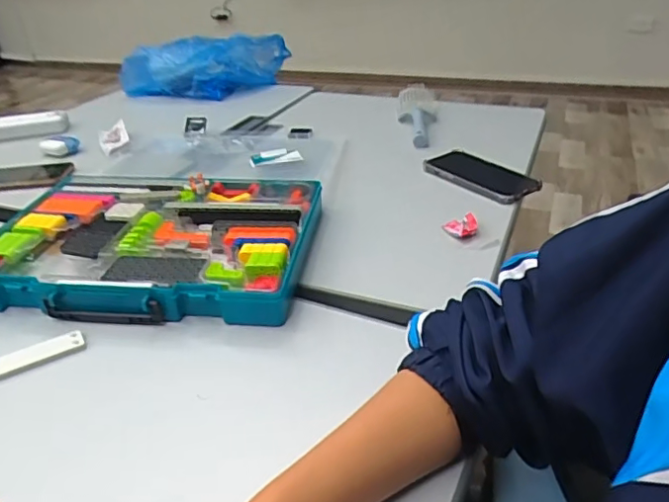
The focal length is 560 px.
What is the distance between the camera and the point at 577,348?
31.1 cm

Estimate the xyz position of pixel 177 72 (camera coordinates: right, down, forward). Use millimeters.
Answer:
(-333, -379, 1189)

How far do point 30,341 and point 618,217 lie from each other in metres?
0.509

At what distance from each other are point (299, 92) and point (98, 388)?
87.2cm

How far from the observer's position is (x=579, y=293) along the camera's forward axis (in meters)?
0.311

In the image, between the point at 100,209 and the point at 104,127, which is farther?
the point at 104,127

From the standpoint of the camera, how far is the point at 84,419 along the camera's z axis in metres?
0.470

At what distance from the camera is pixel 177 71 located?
3.899 ft

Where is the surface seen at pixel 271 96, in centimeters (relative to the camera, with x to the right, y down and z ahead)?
(-13.1, -32.3, 116.9)

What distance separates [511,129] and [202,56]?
2.143ft

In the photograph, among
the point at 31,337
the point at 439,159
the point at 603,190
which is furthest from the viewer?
the point at 603,190

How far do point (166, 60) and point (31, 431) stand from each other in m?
0.916

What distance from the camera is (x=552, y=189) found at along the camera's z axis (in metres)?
2.185

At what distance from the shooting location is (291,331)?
1.755 feet

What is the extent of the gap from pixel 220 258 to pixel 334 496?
37.6 centimetres

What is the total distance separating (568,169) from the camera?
230.6 centimetres

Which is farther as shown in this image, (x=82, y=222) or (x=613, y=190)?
(x=613, y=190)

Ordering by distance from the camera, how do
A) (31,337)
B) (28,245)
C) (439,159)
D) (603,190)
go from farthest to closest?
1. (603,190)
2. (439,159)
3. (28,245)
4. (31,337)

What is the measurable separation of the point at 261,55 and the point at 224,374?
949 millimetres

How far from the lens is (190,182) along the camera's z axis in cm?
71.2

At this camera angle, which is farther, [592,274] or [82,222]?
[82,222]

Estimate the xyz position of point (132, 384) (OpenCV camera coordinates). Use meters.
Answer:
(-0.175, 0.116, 0.484)

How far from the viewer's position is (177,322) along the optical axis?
1.796ft
